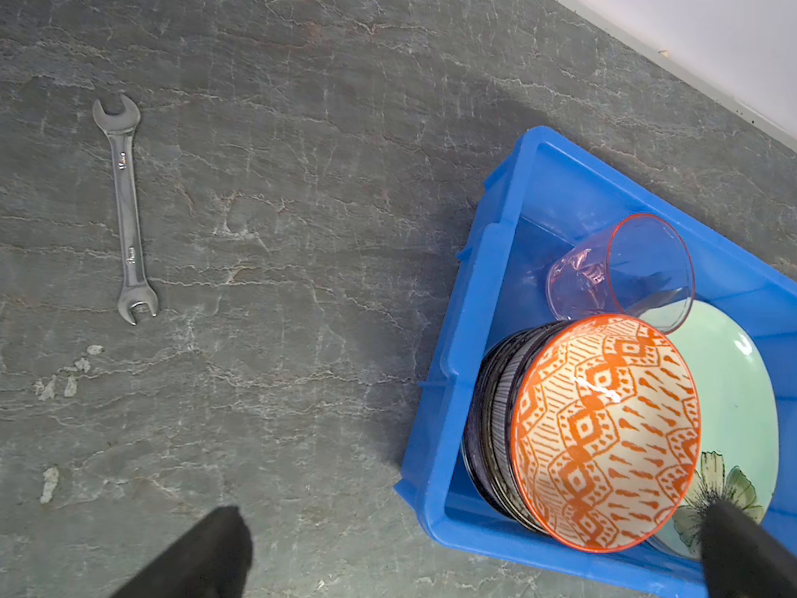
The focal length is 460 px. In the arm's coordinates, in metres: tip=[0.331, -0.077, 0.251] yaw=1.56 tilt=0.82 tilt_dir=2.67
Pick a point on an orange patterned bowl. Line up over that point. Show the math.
Orange patterned bowl: at (601, 430)
Where the gripper would land: (305, 443)
Offset right in the picture ≈ 0.170 m
Offset up in the picture ≈ 0.007 m
Picture right, in the arm's axes = (cos(yaw), sin(yaw)) = (cos(1.56), sin(1.56)) = (0.011, 1.000)
Picture up, in the arm's axes = (-sin(yaw), cos(yaw)) = (-1.000, 0.011)
Move = offset right * picture right + offset up * picture up = 0.170 * (0.011, 1.000) + 0.007 * (-1.000, 0.011) = (-0.005, 0.170) m
Target = tip + move = (0.331, -0.077) + (-0.005, 0.170) = (0.326, 0.093) m
Length of the move = sqrt((-0.005)^2 + 0.170^2) = 0.170 m
Lined up already (within 0.02 m)? 0.170 >= 0.02, so no
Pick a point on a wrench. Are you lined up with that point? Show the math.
Wrench: at (127, 204)
Where the gripper would land: (305, 443)
Offset right in the picture ≈ -0.116 m
Offset up in the picture ≈ 0.138 m
Picture right, in the arm's axes = (cos(yaw), sin(yaw)) = (cos(1.56), sin(1.56)) = (0.011, 1.000)
Picture up, in the arm's axes = (-sin(yaw), cos(yaw)) = (-1.000, 0.011)
Move = offset right * picture right + offset up * picture up = -0.116 * (0.011, 1.000) + 0.138 * (-1.000, 0.011) = (-0.139, -0.114) m
Target = tip + move = (0.331, -0.077) + (-0.139, -0.114) = (0.192, -0.191) m
Length of the move = sqrt((-0.139)^2 + (-0.114)^2) = 0.180 m
Lined up (within 0.02 m)? 0.180 >= 0.02, so no
